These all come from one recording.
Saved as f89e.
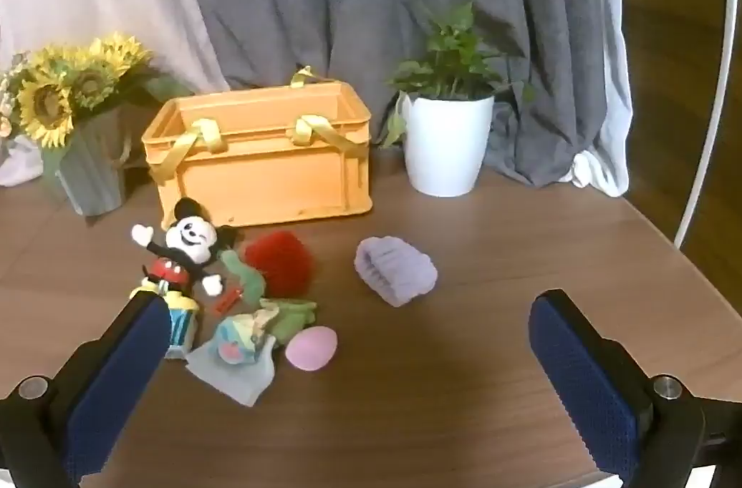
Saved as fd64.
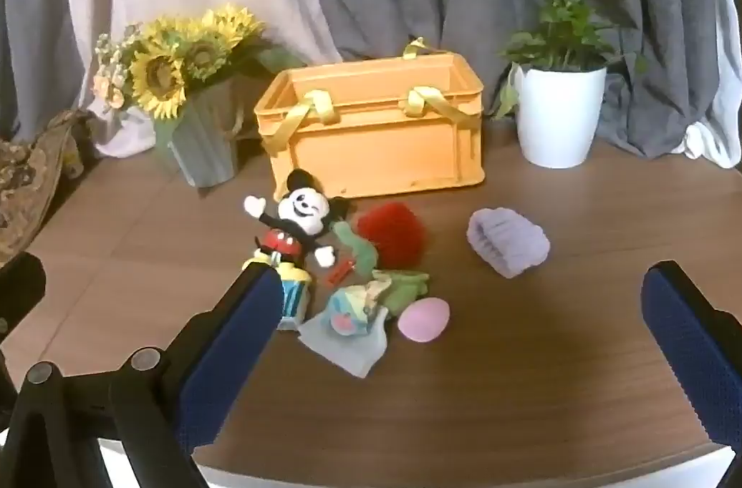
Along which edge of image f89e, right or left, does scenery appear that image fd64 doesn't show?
right
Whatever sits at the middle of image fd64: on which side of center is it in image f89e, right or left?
left
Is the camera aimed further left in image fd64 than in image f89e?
yes
